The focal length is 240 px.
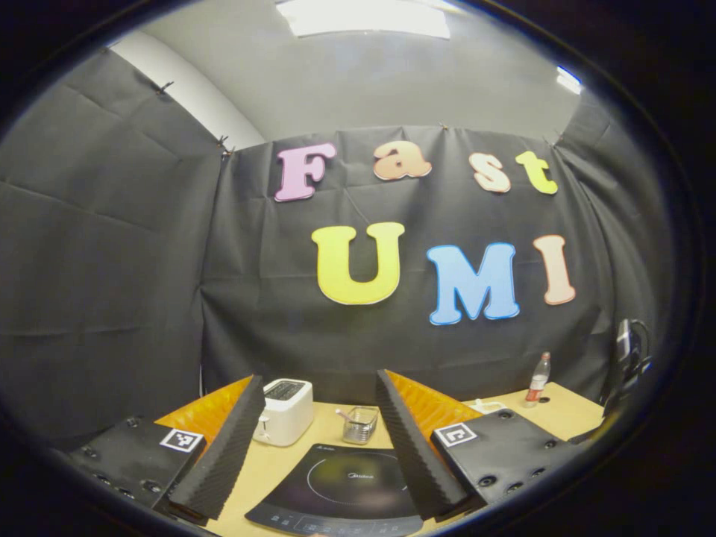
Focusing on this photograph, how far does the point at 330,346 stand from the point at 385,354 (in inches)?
8.02

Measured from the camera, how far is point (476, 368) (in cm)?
76.2

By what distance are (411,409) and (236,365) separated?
0.972 meters

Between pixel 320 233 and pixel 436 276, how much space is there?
490 mm

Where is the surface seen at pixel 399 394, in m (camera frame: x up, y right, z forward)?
(-0.078, 0.027, 0.115)

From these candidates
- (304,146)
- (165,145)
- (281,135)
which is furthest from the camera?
(281,135)

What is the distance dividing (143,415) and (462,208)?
1517 mm

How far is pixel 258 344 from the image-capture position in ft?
2.758

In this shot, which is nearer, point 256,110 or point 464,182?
point 464,182

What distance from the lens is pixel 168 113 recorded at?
0.630 m

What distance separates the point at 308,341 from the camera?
2.742 ft

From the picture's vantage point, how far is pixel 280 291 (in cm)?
87.8

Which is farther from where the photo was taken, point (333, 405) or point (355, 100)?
point (355, 100)

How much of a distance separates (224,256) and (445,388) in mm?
1098

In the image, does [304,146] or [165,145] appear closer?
[165,145]

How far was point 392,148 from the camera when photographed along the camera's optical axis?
1.039 metres

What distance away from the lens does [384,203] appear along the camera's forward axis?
3.126ft

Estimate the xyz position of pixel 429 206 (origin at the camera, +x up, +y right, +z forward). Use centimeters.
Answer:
(28.6, 30.5, 92.4)

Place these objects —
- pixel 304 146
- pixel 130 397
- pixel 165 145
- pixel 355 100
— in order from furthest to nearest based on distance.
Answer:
pixel 355 100 → pixel 304 146 → pixel 165 145 → pixel 130 397

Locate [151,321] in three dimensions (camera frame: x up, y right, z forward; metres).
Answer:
(-0.213, -0.703, 0.576)

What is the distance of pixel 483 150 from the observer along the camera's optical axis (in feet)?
3.241

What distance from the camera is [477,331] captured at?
31.21 inches

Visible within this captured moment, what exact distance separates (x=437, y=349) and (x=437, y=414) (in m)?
0.797
